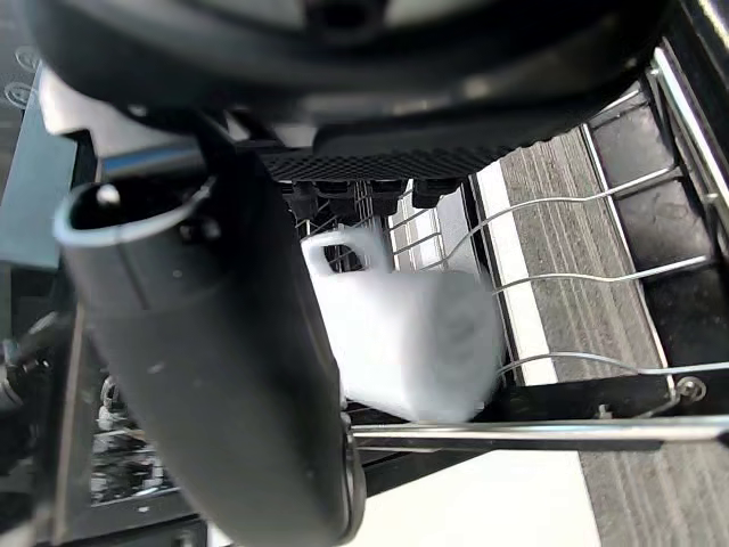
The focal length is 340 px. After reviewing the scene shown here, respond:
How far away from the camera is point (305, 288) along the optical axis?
2.51 inches

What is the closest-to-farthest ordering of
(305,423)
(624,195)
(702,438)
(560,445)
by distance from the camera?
(305,423), (702,438), (560,445), (624,195)

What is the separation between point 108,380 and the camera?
6.21 inches

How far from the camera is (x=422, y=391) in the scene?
15.8cm

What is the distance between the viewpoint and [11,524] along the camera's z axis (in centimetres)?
13.5

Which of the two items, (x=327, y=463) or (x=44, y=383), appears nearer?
(x=327, y=463)

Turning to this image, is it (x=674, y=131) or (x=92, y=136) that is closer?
(x=92, y=136)

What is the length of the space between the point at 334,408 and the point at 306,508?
20mm

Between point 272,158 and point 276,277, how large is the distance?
0.03m

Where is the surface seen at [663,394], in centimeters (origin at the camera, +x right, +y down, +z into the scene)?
(10.9, 4.3, 12.7)

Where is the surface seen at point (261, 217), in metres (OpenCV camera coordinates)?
(-0.018, -0.010, 0.056)

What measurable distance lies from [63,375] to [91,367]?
1.0cm

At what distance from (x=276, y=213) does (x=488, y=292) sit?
145 millimetres

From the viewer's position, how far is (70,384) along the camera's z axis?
0.480 feet

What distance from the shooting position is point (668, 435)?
9.9 centimetres

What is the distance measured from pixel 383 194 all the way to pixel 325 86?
3.43 inches

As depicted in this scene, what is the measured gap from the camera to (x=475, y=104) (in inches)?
1.89

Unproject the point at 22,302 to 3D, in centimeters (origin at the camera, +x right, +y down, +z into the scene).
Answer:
(-16.1, 1.1, 15.7)

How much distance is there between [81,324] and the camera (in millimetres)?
149

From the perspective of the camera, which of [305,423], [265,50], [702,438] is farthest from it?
[702,438]

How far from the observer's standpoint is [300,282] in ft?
0.20

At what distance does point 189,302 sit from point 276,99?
0.096 ft
